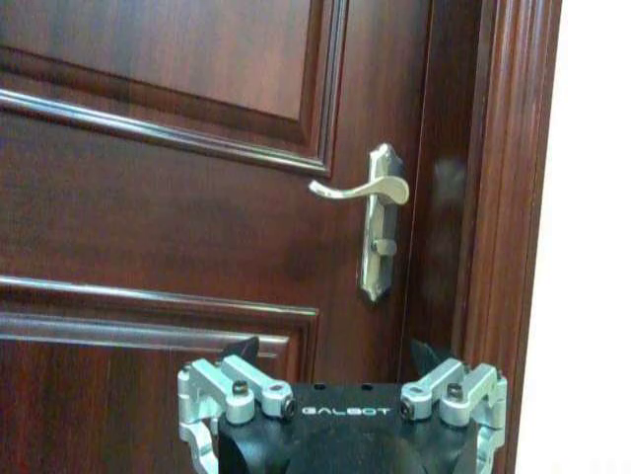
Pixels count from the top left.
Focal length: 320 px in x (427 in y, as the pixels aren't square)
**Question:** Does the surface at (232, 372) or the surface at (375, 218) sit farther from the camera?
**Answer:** It would be the surface at (375, 218).

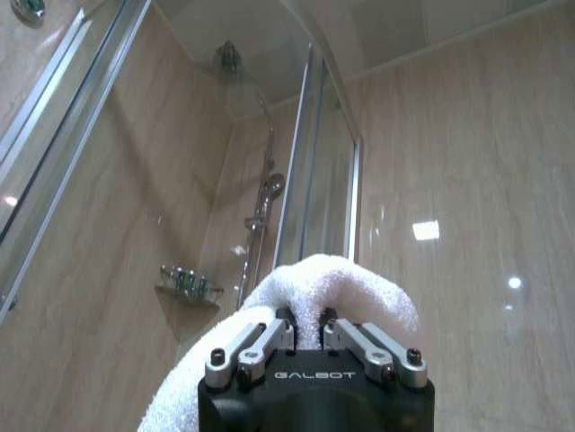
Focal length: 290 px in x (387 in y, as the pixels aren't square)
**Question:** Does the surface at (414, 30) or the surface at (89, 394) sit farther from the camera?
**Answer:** It would be the surface at (414, 30).

